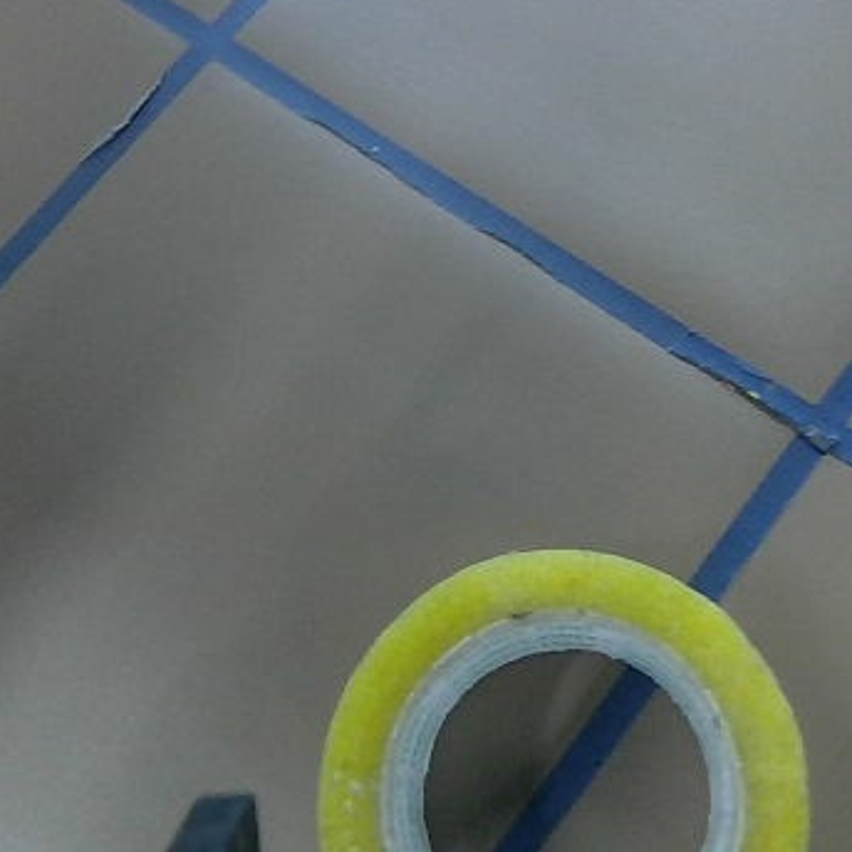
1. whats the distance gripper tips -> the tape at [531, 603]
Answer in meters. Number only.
0.116
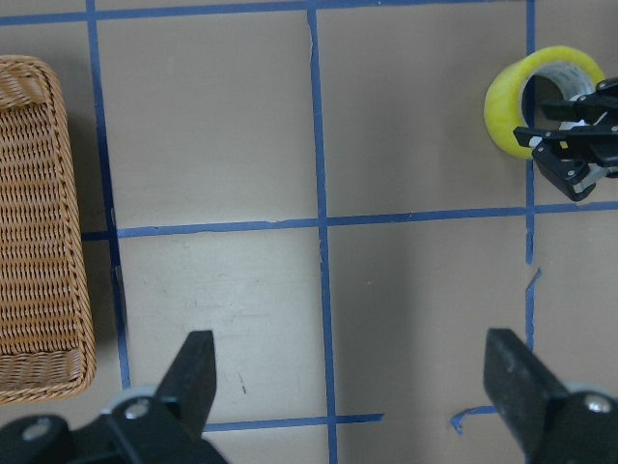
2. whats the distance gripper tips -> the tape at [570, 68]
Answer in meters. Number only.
0.444
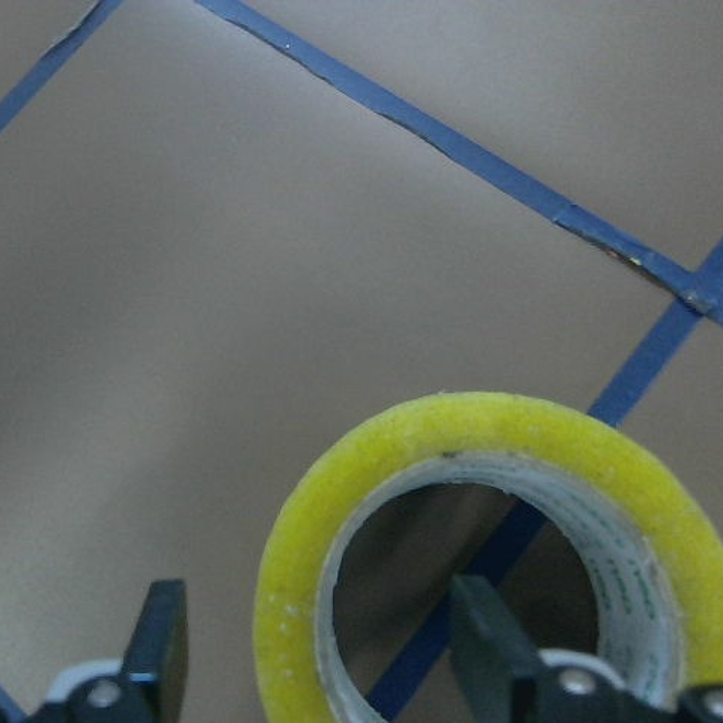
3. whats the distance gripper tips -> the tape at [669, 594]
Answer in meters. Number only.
0.081
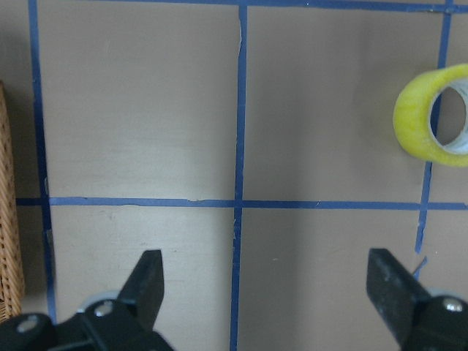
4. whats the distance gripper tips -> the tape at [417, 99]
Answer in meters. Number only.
0.312
